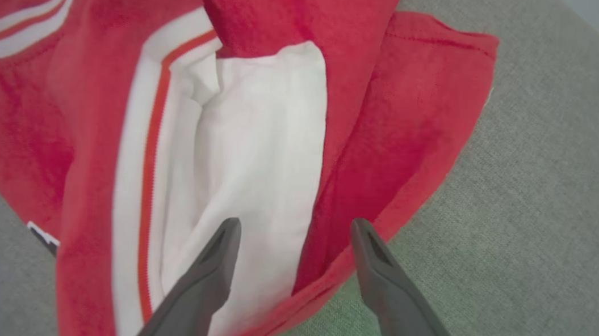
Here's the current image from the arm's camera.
Measured from the camera, the point at [385, 41] is 6.7 inches away.
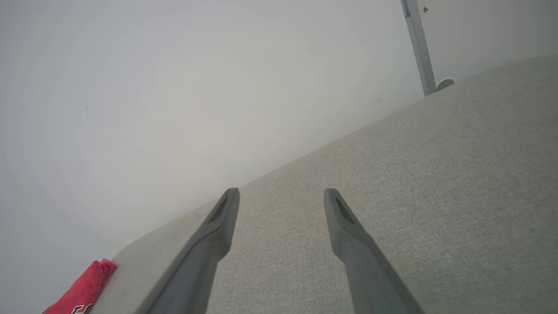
Measured from the camera, the point at [411, 108] is 13.8 inches away.
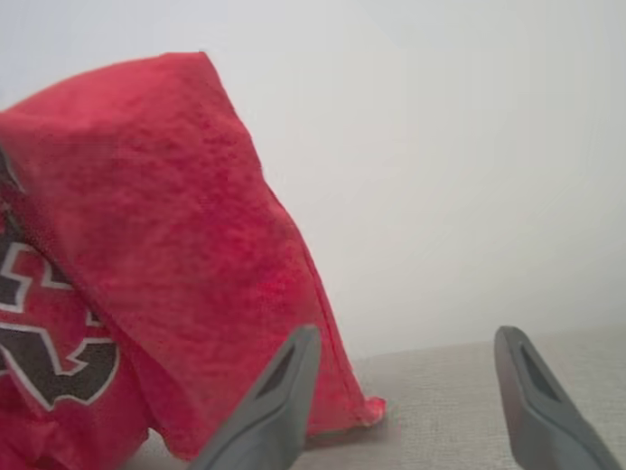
Measured from the camera, the point at [511, 163] is 18.6 inches away.
